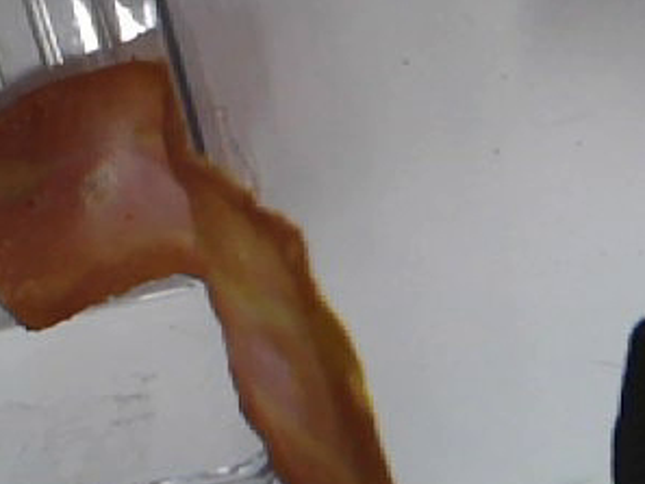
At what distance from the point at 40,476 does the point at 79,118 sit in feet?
0.19

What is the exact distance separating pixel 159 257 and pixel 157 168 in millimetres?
19

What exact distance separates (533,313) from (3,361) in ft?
0.33

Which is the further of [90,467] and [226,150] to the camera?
[226,150]

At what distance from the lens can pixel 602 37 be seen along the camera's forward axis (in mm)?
184

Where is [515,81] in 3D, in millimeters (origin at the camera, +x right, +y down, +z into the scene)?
(33, -28, 186)

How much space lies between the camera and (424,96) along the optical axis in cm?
18.6

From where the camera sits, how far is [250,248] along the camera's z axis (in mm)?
108

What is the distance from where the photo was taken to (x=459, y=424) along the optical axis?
8.66 inches

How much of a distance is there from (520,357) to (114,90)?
0.09 metres

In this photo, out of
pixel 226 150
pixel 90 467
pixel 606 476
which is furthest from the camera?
pixel 606 476

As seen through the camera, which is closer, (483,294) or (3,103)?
(3,103)

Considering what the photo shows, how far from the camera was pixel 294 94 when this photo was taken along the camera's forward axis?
0.18m

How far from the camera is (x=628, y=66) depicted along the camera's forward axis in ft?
0.61

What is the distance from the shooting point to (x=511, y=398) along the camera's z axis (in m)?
0.22

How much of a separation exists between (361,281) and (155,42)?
0.06m

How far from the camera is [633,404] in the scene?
0.411 feet

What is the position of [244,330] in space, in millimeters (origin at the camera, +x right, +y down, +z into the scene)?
(-9, 10, 121)

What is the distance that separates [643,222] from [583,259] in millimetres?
12

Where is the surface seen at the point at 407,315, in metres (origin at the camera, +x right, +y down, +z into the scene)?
(0.016, 0.014, 0.207)

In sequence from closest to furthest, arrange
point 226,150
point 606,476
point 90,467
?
point 90,467 → point 226,150 → point 606,476

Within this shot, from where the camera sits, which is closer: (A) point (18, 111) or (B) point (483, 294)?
(A) point (18, 111)

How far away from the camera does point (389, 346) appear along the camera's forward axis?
0.688 feet
